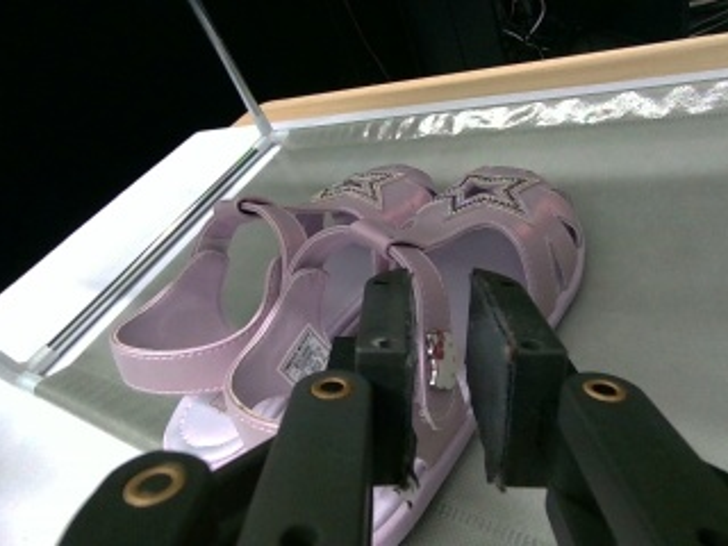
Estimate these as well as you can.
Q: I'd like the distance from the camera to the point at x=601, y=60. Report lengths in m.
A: 0.315m.
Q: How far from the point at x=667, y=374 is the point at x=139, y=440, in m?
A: 0.216m.
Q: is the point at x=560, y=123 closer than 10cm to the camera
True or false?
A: False.
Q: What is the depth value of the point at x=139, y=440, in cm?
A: 22.9cm.
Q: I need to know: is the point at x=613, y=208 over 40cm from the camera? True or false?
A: False.
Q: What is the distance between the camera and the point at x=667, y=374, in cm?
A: 15.1cm.
